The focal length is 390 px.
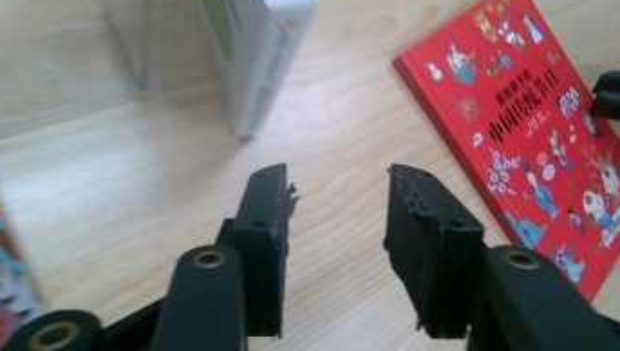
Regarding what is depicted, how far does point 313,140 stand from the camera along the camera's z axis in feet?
0.828

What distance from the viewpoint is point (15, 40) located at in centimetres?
19.6

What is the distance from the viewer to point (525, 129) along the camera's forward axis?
0.322m

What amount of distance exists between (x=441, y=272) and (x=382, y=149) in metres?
0.198

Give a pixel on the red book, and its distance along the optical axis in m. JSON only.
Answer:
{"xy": [530, 118], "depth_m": 0.328}

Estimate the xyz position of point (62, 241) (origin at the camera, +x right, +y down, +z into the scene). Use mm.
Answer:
(-119, 32, 184)

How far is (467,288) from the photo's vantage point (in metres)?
0.081

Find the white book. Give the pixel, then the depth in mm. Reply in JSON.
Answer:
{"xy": [266, 37], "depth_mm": 120}

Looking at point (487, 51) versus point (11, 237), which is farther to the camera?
point (487, 51)

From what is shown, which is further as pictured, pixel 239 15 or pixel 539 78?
pixel 539 78

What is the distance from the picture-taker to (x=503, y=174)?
0.301 metres

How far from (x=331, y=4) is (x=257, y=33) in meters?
0.181

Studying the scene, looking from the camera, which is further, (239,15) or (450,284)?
(239,15)

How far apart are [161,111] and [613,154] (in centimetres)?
39.2

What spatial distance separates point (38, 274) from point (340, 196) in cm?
16.7

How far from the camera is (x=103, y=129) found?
0.665ft

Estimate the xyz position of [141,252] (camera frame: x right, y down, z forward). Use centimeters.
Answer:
(-8.6, 3.9, 19.7)

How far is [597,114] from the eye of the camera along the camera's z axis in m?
0.362

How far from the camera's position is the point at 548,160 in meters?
0.326
